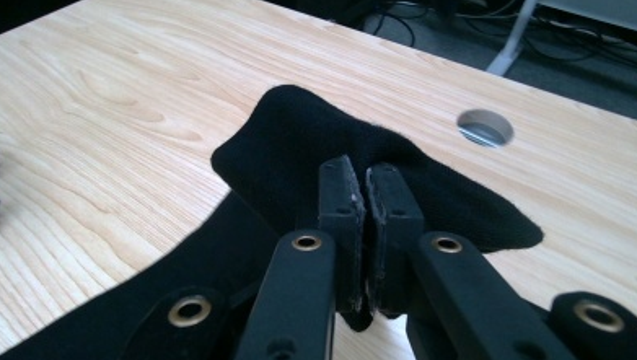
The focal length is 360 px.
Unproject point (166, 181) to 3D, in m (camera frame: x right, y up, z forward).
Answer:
(-0.121, -0.001, 0.287)

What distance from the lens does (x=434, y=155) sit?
29.6cm

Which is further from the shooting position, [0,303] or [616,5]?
[616,5]

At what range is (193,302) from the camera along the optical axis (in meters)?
0.061

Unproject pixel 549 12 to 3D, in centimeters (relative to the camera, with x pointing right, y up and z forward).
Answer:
(103.0, 74.7, 152.9)

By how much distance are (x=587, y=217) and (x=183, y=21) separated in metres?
0.475

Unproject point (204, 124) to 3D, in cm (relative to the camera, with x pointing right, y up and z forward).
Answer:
(-10.5, 5.1, 32.8)

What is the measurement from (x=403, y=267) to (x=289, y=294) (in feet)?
0.102

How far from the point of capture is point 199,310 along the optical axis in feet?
0.202

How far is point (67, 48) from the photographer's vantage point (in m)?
0.417

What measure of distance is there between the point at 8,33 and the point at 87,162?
284 mm

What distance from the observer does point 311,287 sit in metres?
0.061

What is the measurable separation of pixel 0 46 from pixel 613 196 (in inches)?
25.32

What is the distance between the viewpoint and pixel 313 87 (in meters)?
0.358

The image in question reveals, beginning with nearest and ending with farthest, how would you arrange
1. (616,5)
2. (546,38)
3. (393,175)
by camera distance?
(393,175) < (616,5) < (546,38)

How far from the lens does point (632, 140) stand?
0.300 metres

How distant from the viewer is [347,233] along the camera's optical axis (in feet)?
0.259

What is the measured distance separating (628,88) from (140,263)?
1.723 meters

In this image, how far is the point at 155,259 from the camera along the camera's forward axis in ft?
0.799

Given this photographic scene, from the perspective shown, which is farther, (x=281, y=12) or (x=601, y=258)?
(x=281, y=12)

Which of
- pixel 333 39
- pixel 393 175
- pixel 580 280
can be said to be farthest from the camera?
pixel 333 39

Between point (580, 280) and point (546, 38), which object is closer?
point (580, 280)

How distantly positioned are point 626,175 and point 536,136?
0.071 meters
